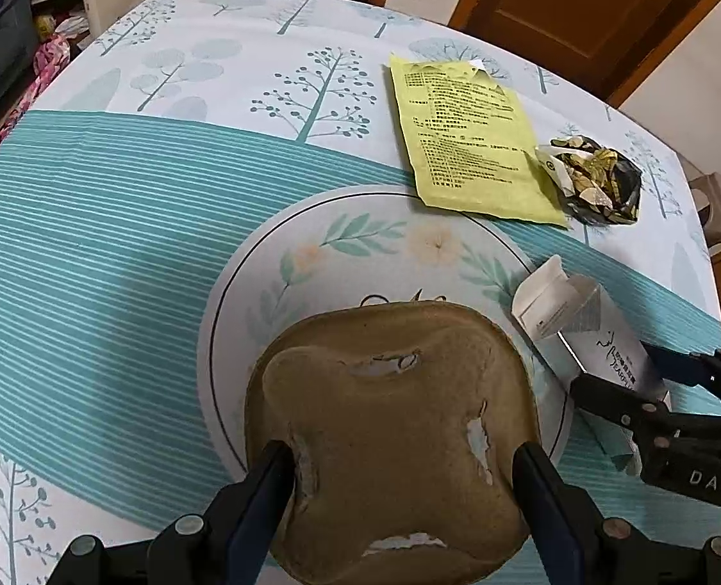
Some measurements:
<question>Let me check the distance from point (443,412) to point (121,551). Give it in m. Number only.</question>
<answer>0.093</answer>
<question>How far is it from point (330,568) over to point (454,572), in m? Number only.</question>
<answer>0.035</answer>
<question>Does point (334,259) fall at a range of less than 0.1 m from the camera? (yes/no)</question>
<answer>No.</answer>
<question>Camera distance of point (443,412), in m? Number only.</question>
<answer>0.104</answer>
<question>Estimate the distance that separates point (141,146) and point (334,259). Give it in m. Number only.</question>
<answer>0.151</answer>
